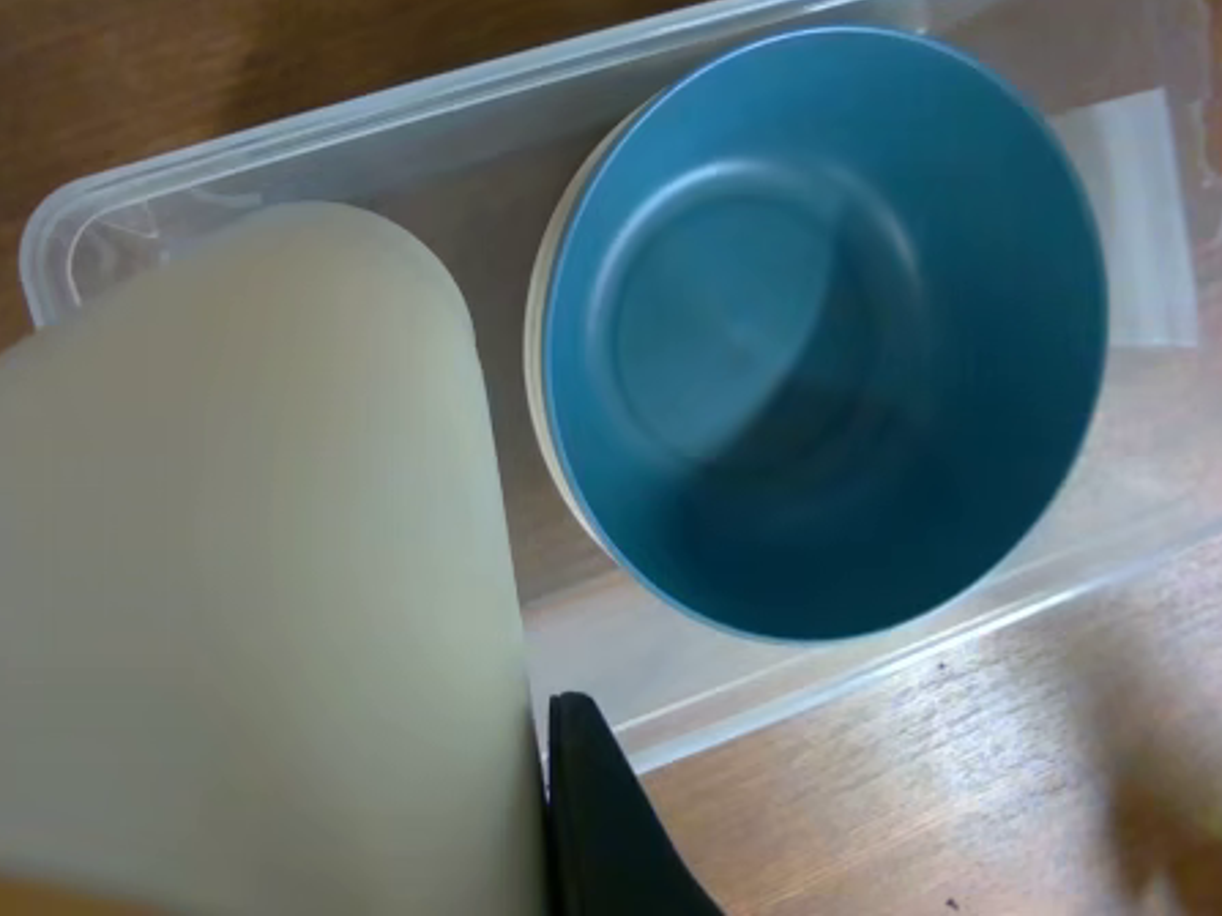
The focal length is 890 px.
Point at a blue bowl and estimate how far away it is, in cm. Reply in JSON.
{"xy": [824, 315], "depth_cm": 30.6}
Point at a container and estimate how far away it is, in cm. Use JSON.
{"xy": [1073, 9], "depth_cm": 26.4}
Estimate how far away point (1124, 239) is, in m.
0.280
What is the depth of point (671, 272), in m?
0.294
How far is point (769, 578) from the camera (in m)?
0.279
